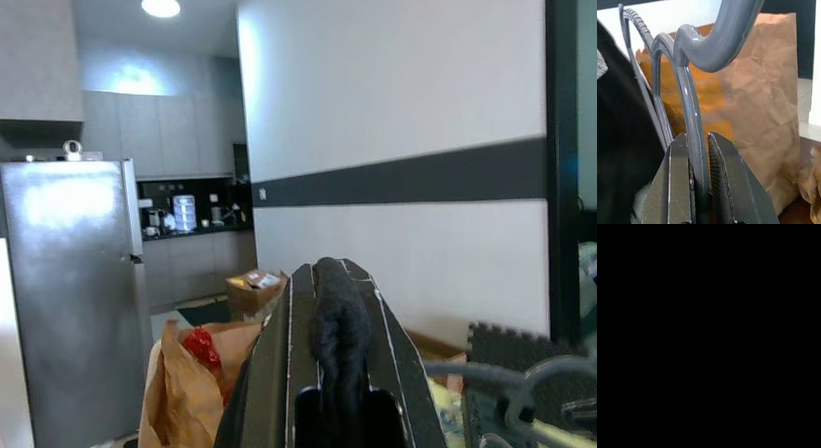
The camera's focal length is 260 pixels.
The camera's distance to the point at <791, 174> comes out to 38.9 cm.
Between the point at <676, 220> and the point at <798, 200>, the lens is nearest to the point at <676, 220>.
Depth comparison of the point at <762, 112> and the point at <761, 189>: the farther is the point at <762, 112>.
In camera coordinates, the point at <685, 48> has a depth of 7.4 cm.
The point at <751, 204> appears at a camera distance of 7.0 cm.
The distance of the point at <685, 48> from the point at <751, 204> is about 4.6 cm.
